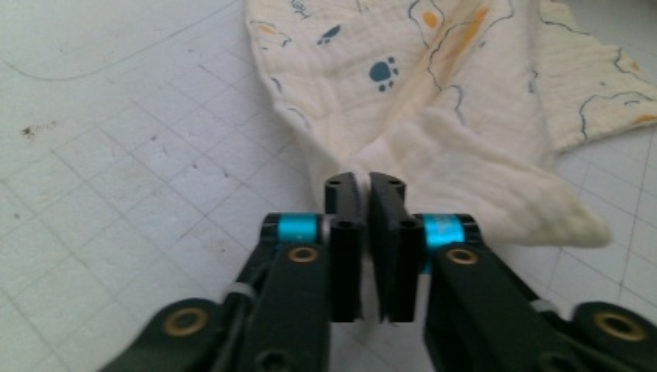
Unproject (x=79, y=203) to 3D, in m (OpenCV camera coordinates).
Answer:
(-0.096, 0.007, 0.129)

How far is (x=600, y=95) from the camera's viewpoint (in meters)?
0.194

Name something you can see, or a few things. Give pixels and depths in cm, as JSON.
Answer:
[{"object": "cloth", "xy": [465, 76], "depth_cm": 16.5}]

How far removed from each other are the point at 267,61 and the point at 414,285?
148mm

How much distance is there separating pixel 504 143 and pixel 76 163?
18.4cm

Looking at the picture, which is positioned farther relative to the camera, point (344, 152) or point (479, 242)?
point (344, 152)

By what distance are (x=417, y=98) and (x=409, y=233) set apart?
0.359ft

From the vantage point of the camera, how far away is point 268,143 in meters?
0.155

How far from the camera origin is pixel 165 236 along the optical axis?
0.125 m

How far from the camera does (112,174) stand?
0.138m

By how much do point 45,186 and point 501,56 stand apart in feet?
0.705

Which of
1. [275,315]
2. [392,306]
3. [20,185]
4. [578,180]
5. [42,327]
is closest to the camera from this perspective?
[275,315]

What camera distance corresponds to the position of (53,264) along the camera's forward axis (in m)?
0.115

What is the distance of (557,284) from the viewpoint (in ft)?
0.422

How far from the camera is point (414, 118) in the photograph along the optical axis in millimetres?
152

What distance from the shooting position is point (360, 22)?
20.1 cm

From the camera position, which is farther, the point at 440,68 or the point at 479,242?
the point at 440,68

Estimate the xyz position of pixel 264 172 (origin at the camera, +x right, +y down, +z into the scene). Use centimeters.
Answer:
(-2.8, -0.6, 14.6)
